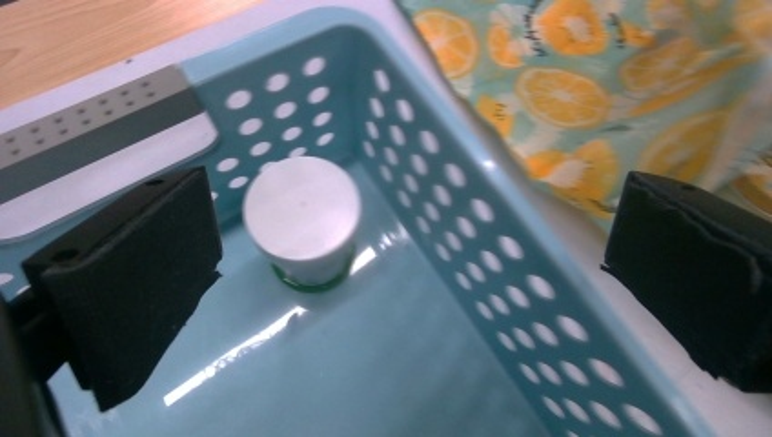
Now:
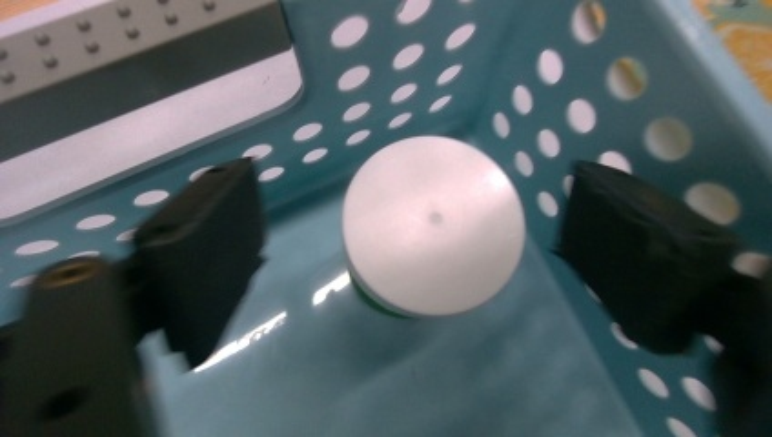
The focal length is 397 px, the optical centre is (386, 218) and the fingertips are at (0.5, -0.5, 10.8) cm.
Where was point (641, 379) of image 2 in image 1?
[480, 310]
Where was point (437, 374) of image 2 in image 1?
[343, 330]
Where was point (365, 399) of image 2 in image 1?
[290, 360]
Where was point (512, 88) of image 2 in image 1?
[365, 123]
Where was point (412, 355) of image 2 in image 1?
[322, 319]
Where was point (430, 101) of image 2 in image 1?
[316, 137]
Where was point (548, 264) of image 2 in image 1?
[418, 246]
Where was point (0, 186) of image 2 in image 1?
out of view
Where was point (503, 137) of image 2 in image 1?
[371, 157]
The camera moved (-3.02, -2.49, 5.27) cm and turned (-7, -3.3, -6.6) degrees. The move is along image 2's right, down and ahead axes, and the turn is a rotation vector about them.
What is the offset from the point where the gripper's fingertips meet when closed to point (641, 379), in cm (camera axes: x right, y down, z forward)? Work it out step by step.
In image 1: (480, 310)
Lens distortion: small
Corrected for the turn = (480, 310) rotated by (7, 3.3, 6.6) degrees = (494, 272)
Disparity in x = 494 - 641 = -147 px
Pixels from centre = 494 - 386 = 108 px
Depth = (focal length × move right - pixels from centre × move ahead) / disparity = (397 × (-3.02) - 108 × 5.27) / (-147) = (-1198.94 - 569.16) / (-147) = -1768.1 / (-147) = 12.0 cm
Right of the camera = (x - centre x) × depth / focal length = (641 - 386) × 12.0 / 397 = 7.7 cm
Down from the camera = (y - centre y) × depth / focal length = (379 - 218) × 12.0 / 397 = 4.9 cm
From the fingertips = (right, down, depth) - fingertips = (7.7, 4.9, 12.0) - (0.5, -0.5, 10.8) = (7.2, 5.4, 1.2) cm
Between the fingers? no
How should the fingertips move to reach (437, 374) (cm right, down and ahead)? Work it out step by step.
In image 1: (343, 330)
Lens distortion: small
Corrected for the turn = (343, 330) rotated by (7, 3.3, 6.6) degrees = (357, 275)
Disparity in y = 275 - 374 = -99 px
Pixels from centre = 275 - 218 = 57 px
Depth = (focal length × move down - pixels from centre × move ahead) / disparity = (397 × (-2.49) - 57 × 5.27) / (-99) = (-988.53 - 300.39) / (-99) = -1288.92 / (-99) = 13.0 cm
Right of the camera = (x - centre x) × depth / focal length = (437 - 386) × 13.0 / 397 = 1.7 cm
Down from the camera = (y - centre y) × depth / focal length = (374 - 218) × 13.0 / 397 = 5.1 cm
From the fingertips = (right, down, depth) - fingertips = (1.7, 5.1, 13.0) - (0.5, -0.5, 10.8) = (1.2, 5.6, 2.2) cm
Between the fingers? no
